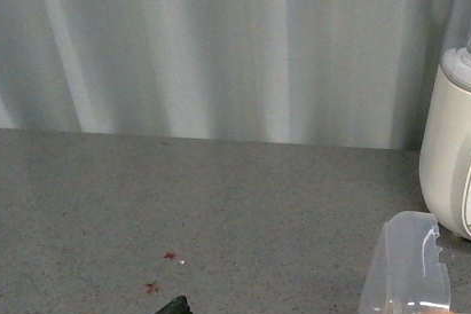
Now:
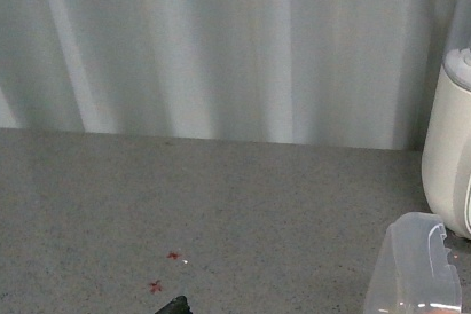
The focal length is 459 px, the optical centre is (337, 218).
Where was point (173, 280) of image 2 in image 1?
[170, 280]
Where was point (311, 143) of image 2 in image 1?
[308, 143]
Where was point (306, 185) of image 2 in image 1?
[303, 184]
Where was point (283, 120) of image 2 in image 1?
[280, 120]
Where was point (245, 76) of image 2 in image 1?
[242, 75]
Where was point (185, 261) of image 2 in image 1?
[181, 262]
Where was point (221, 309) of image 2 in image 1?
[218, 310]
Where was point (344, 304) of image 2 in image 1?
[341, 304]
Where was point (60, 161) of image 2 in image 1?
[56, 161]
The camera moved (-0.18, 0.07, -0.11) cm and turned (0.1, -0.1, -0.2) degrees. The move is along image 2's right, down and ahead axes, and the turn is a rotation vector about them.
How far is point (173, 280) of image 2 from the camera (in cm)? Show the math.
In image 1: (170, 280)
Lens distortion: small
Corrected for the turn = (170, 280) rotated by (-0.1, 0.1, 0.2) degrees = (171, 280)
Shift in x = 171 - 173 = -2 px, too small to triangulate
Estimated depth ≈ 42.9 cm
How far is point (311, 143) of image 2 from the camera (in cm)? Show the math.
In image 1: (308, 143)
Lens distortion: small
Corrected for the turn = (308, 143) rotated by (-0.1, 0.1, 0.2) degrees = (309, 144)
Shift in x = 309 - 311 = -2 px, too small to triangulate
Estimated depth ≈ 71.3 cm
